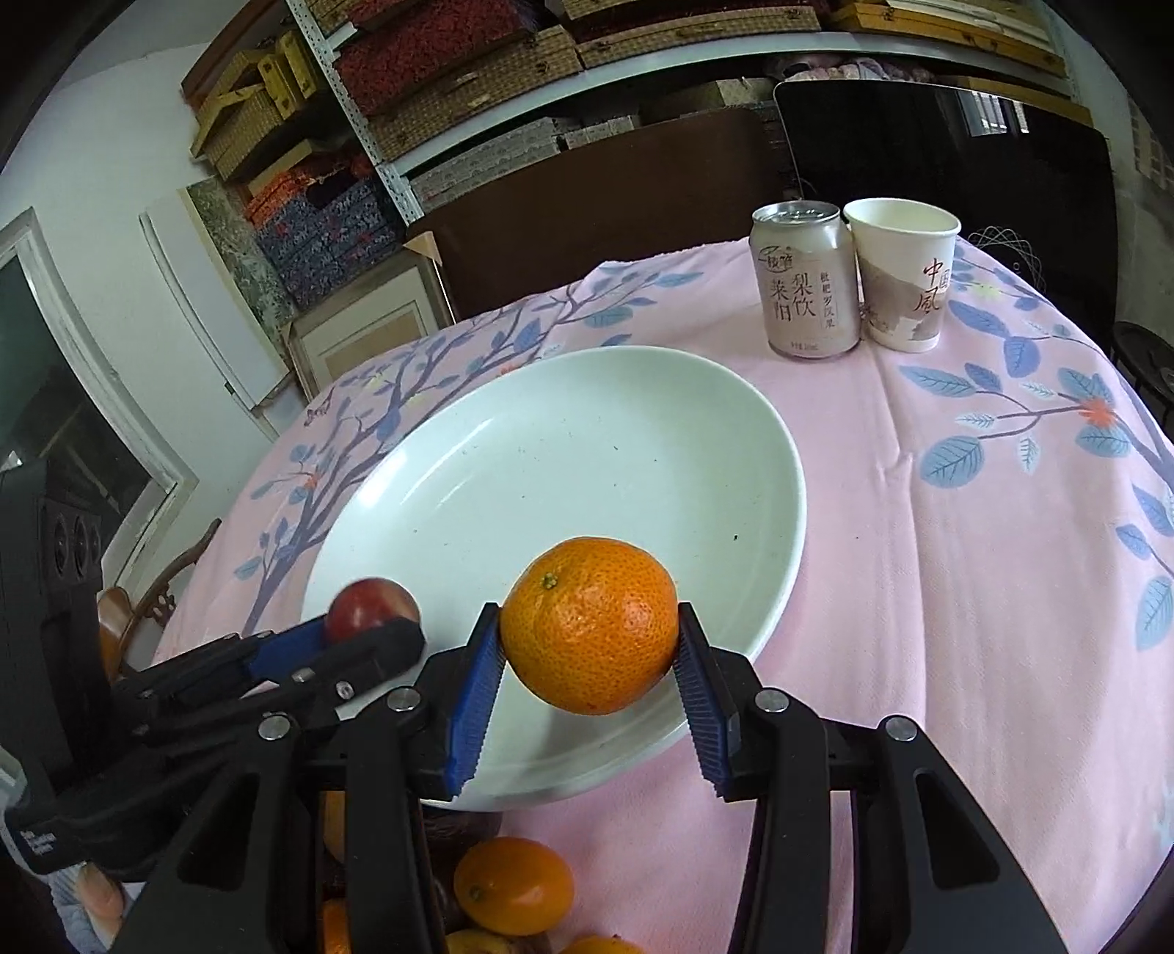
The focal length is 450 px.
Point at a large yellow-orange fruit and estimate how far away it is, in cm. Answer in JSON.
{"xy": [588, 617], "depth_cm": 9.9}
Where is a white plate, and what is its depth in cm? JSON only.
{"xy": [654, 448], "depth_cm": 23.6}
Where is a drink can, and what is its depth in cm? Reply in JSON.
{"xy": [800, 243], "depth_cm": 19.8}
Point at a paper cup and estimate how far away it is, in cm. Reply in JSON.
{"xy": [902, 236], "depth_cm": 16.3}
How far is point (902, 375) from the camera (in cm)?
20.8
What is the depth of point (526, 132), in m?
0.80
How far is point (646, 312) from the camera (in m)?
0.36
